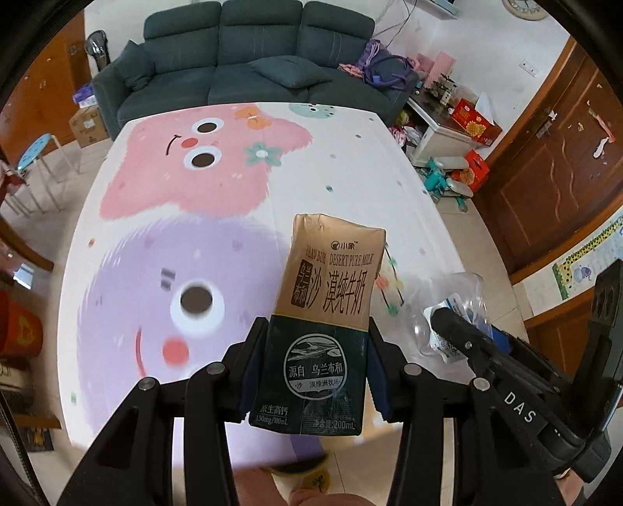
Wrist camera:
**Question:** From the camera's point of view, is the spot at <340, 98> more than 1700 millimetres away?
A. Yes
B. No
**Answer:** B.

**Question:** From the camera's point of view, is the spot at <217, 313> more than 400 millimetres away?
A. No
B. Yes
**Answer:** A.

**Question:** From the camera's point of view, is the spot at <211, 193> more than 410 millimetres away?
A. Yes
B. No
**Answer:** B.

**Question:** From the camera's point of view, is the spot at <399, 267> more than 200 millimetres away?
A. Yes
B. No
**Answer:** A.

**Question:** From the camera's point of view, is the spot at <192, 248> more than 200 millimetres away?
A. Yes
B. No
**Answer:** A.

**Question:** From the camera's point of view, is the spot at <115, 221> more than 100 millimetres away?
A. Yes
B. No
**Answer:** A.

